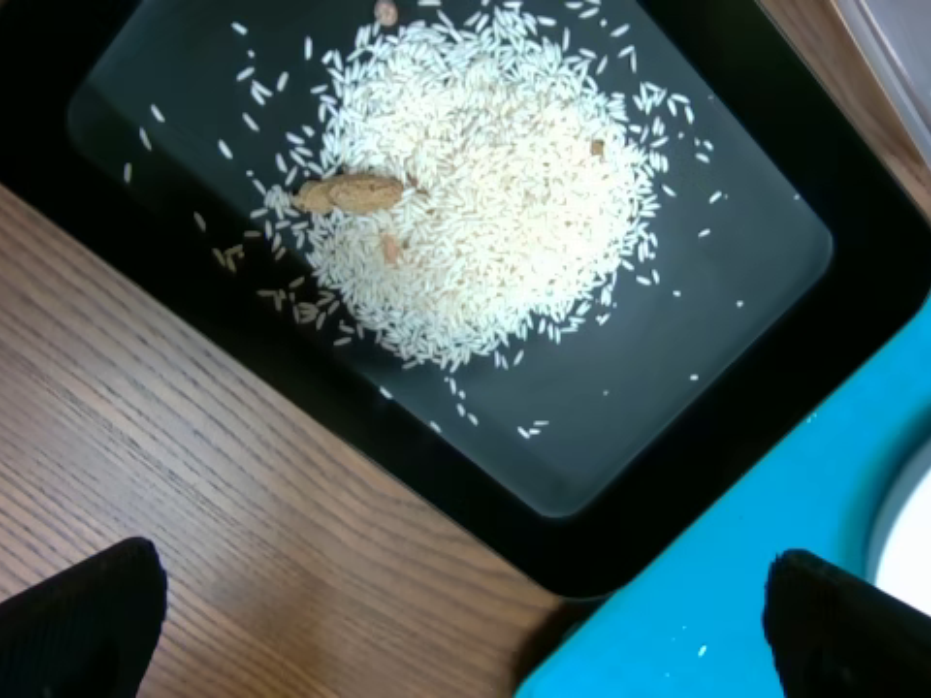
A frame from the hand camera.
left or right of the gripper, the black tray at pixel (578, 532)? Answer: right
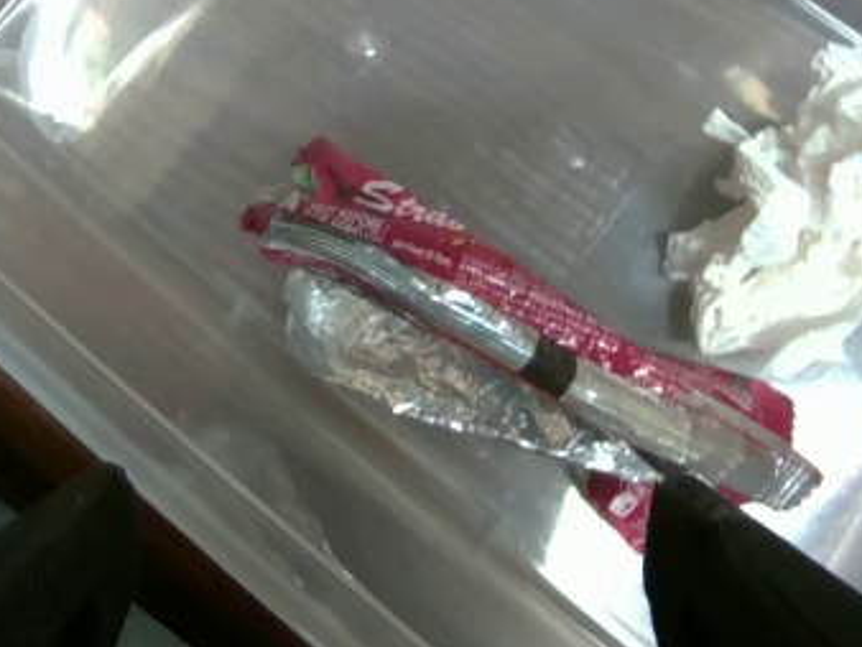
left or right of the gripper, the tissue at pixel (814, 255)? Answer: right
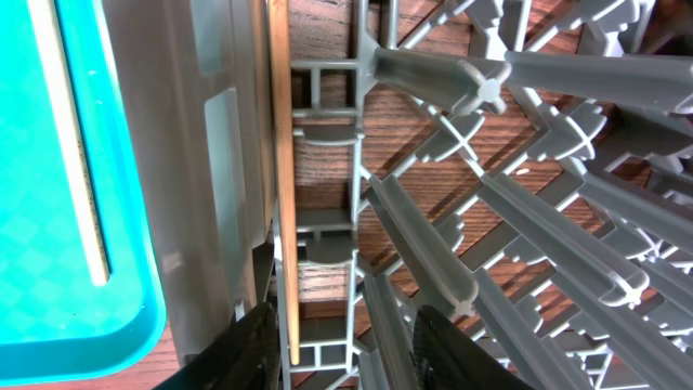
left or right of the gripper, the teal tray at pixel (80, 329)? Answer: left
